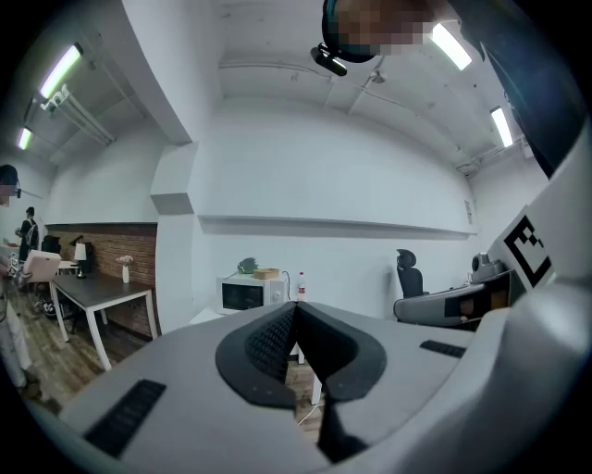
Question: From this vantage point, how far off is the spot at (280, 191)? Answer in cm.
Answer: About 118.6 centimeters from the camera.

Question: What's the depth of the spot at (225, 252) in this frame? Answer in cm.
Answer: It's 120.5 centimeters away.

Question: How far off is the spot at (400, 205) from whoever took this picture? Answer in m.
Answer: It's 1.380 meters away.

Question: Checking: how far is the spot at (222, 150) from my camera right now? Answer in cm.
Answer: Roughly 115.1 centimeters from the viewpoint.

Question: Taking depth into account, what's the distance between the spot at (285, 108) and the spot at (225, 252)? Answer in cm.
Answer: The distance is about 175.8 centimeters.

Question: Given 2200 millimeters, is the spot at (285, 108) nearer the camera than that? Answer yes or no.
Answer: Yes

